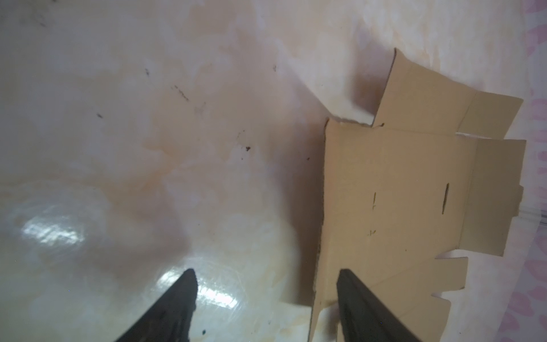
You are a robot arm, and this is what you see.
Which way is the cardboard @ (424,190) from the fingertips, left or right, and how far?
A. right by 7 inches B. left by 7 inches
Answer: A
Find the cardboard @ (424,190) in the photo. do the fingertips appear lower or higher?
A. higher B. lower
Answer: B
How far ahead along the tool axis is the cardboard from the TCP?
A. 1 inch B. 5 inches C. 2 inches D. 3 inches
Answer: B
